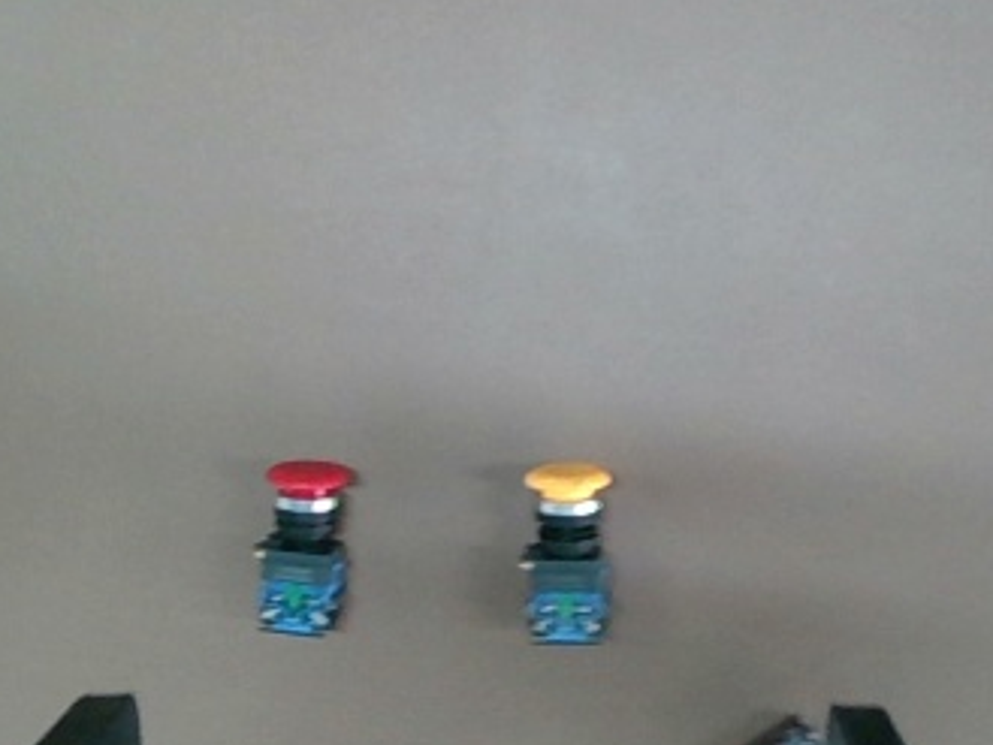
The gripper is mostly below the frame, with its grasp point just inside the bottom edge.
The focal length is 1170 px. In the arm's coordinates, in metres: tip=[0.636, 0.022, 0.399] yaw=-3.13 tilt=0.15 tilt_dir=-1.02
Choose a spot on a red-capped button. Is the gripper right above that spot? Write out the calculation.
Red-capped button: at (300, 478)
Going straight down, the gripper lands at: (605, 439)
Gap right in the picture ≈ -0.144 m
Gap up in the picture ≈ -0.014 m
Picture right, in the arm's axes = (cos(yaw), sin(yaw)) = (cos(-3.13), sin(-3.13)) = (-1.000, -0.012)
Picture up, in the arm's axes = (-sin(yaw), cos(yaw)) = (0.012, -1.000)
Move = gap right × picture right + gap up × picture up = -0.144 × (-1.000, -0.012) + (-0.014) × (0.012, -1.000) = (0.144, 0.016) m
New position = tip + move = (0.636, 0.022) + (0.144, 0.016) = (0.780, 0.038) m
Distance to move = √(0.144² + 0.016²) = 0.145 m
Lined up (within 0.02 m)? 0.145 ≥ 0.02, so no
